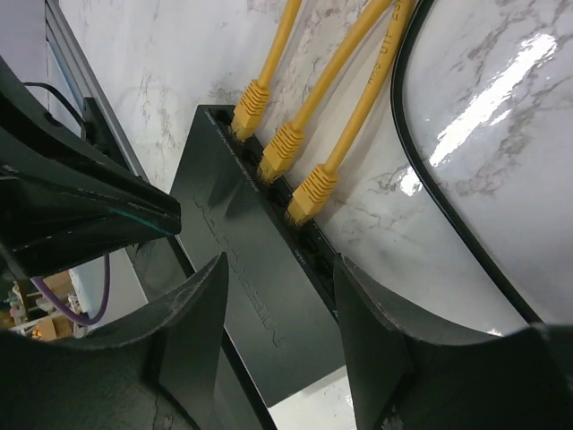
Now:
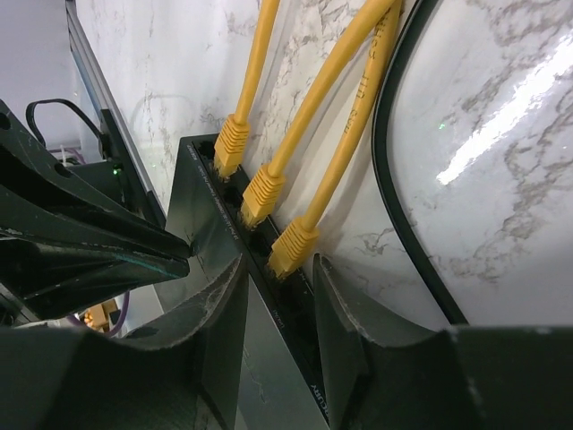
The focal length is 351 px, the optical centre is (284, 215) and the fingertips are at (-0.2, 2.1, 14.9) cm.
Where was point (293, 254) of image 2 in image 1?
[316, 196]
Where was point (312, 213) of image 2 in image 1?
[334, 157]
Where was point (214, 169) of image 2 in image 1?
[231, 133]
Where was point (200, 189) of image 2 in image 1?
[215, 153]
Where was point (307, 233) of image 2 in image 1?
[329, 176]
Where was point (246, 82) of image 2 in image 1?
[274, 47]
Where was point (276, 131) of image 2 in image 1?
[293, 96]
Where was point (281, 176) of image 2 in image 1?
[302, 131]
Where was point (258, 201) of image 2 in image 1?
[280, 154]
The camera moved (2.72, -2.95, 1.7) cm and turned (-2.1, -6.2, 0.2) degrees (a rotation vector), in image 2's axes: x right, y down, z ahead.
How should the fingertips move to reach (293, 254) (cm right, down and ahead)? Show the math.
In image 1: (316, 196)
Lens distortion: small
Corrected for the turn = (316, 196) rotated by (2.1, 6.2, -0.2) degrees = (355, 182)
Shift in y = 182 − 254 = -72 px
Pixels from centre = 182 − 215 = -33 px
Depth = (focal length × move down − pixels from centre × move ahead) / shift = (351 × (-2.95) − (-33) × 1.7) / (-72) = (-1035.45 − (-56.1)) / (-72) = -979.35 / (-72) = 13.6 cm
Right of the camera = (x − centre x) × depth / focal length = (293 − 284) × 13.6 / 351 = 0.3 cm
Down from the camera = (y − centre y) × depth / focal length = (254 − 215) × 13.6 / 351 = 1.5 cm
Offset = (right, down, depth) − fingertips = (0.3, 1.5, 13.6) − (-0.2, 2.1, 14.9) = (0.5, -0.6, -1.3) cm
Between the fingers? maybe
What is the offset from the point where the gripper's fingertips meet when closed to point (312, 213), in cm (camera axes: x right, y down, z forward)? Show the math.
In image 1: (334, 157)
Lens distortion: small
Corrected for the turn = (334, 157) rotated by (2.1, 6.2, -0.2) degrees = (374, 142)
Shift in y = 142 − 213 = -71 px
Pixels from centre = 142 − 215 = -73 px
Depth = (focal length × move down − pixels from centre × move ahead) / shift = (351 × (-2.95) − (-73) × 1.7) / (-71) = (-1035.45 − (-124.1)) / (-71) = -911.35 / (-71) = 12.8 cm
Right of the camera = (x − centre x) × depth / focal length = (312 − 284) × 12.8 / 351 = 1.0 cm
Down from the camera = (y − centre y) × depth / focal length = (213 − 215) × 12.8 / 351 = -0.1 cm
Offset = (right, down, depth) − fingertips = (1.0, -0.1, 12.8) − (-0.2, 2.1, 14.9) = (1.2, -2.2, -2.1) cm
Between the fingers? no
